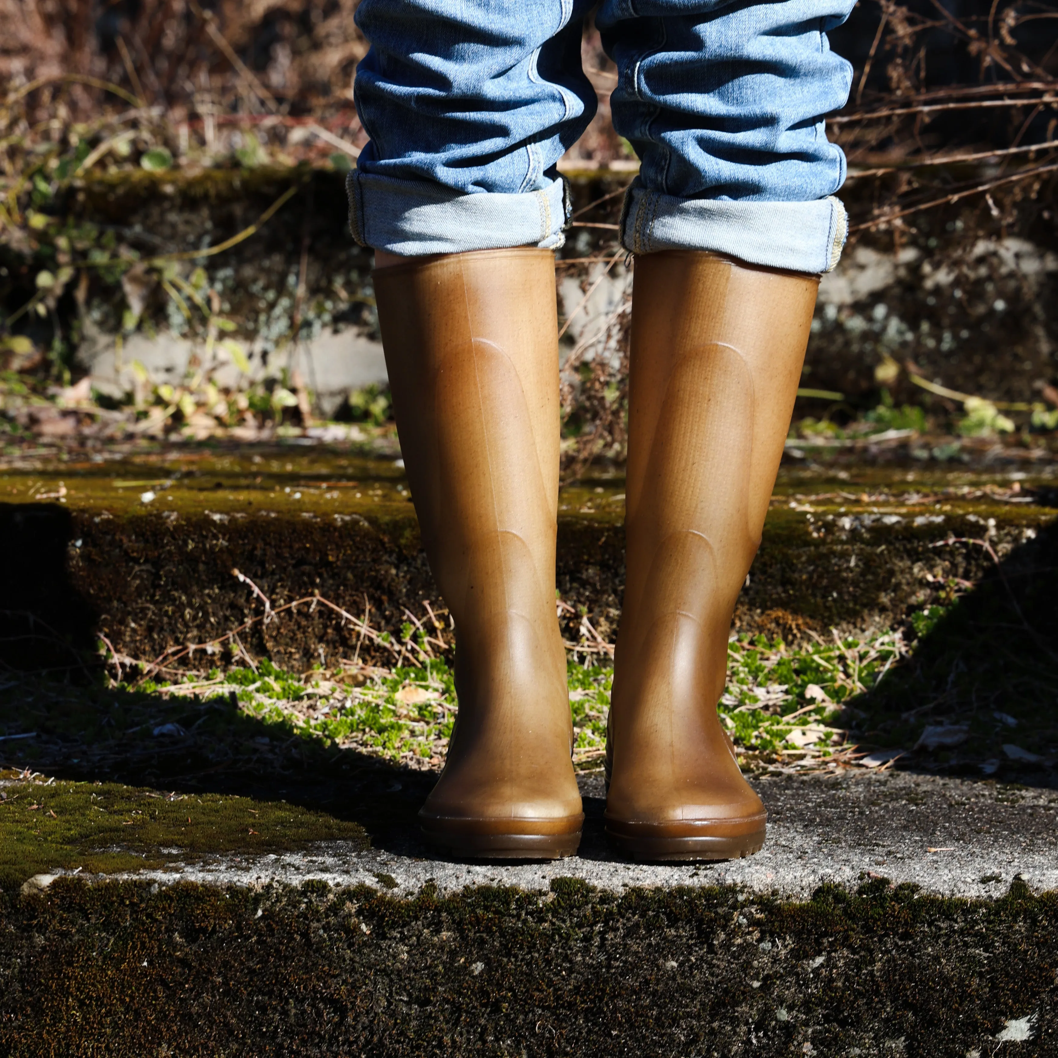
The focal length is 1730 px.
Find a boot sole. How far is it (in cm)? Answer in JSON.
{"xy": [497, 842], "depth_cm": 105.2}
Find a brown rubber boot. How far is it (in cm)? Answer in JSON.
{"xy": [489, 535], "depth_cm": 110.0}
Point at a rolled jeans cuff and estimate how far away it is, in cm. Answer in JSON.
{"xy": [737, 229], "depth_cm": 107.2}
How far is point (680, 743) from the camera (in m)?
1.093
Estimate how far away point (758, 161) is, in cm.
106.9
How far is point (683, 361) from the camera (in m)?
1.097
